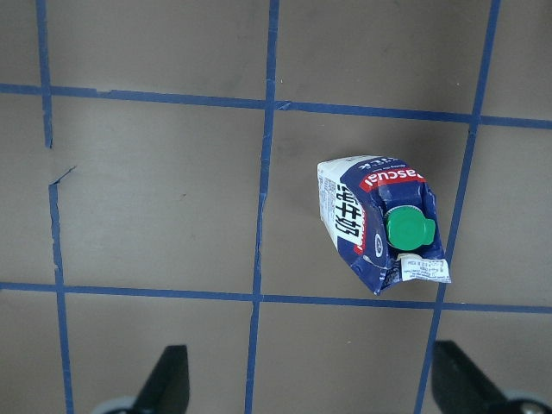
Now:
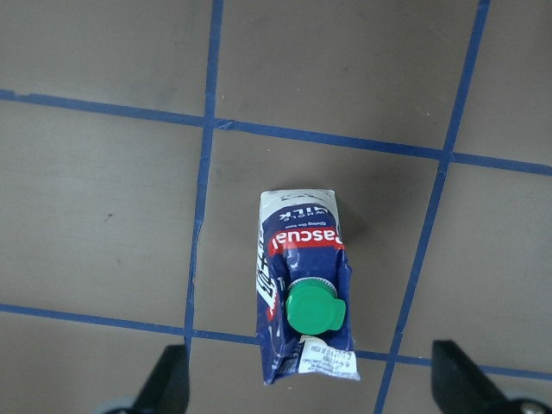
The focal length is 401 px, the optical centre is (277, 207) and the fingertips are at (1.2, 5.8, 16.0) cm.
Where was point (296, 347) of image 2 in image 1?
[394, 264]
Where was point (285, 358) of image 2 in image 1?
[388, 272]
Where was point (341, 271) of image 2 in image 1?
[427, 197]
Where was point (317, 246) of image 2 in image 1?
[404, 181]
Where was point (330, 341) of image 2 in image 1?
[424, 254]
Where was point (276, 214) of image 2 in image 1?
[354, 167]
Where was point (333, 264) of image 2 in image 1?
[419, 194]
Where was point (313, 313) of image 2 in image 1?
[409, 232]
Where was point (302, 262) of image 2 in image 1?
[394, 194]
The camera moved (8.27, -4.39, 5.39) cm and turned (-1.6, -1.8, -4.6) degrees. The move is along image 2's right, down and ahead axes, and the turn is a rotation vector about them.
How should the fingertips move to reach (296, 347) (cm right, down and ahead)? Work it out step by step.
Match in image 1: (394, 264)
Lens distortion: small
Corrected for the turn = (394, 264) rotated by (1.6, 1.8, 4.6) degrees = (403, 263)
Parallax in x = 403 - 296 = 107 px
Pixels from centre = 403 - 277 = 126 px
Depth = (focal length * move right - pixels from centre * move ahead) / parallax = (401 * 8.27 - 126 * 5.39) / 107 = (3316.27 - 679.14) / 107 = 2637.13 / 107 = 24.6 cm
Right of the camera = (x - centre x) * depth / focal length = (296 - 277) * 24.6 / 401 = 1.2 cm
Down from the camera = (y - centre y) * depth / focal length = (347 - 207) * 24.6 / 401 = 8.6 cm
Offset = (right, down, depth) - fingertips = (1.2, 8.6, 24.6) - (1.2, 5.8, 16.0) = (0.0, 2.8, 8.6) cm
Would closing now pinch that exact spot? no
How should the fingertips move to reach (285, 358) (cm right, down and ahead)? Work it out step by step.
Match in image 1: (388, 272)
Lens distortion: small
Corrected for the turn = (388, 272) rotated by (1.6, 1.8, 4.6) degrees = (396, 270)
Parallax in x = 396 - 285 = 111 px
Pixels from centre = 396 - 277 = 119 px
Depth = (focal length * move right - pixels from centre * move ahead) / parallax = (401 * 8.27 - 119 * 5.39) / 111 = (3316.27 - 641.41) / 111 = 2674.86 / 111 = 24.1 cm
Right of the camera = (x - centre x) * depth / focal length = (285 - 277) * 24.1 / 401 = 0.5 cm
Down from the camera = (y - centre y) * depth / focal length = (358 - 207) * 24.1 / 401 = 9.1 cm
Offset = (right, down, depth) - fingertips = (0.5, 9.1, 24.1) - (1.2, 5.8, 16.0) = (-0.7, 3.3, 8.1) cm
Would closing now pinch that exact spot? no
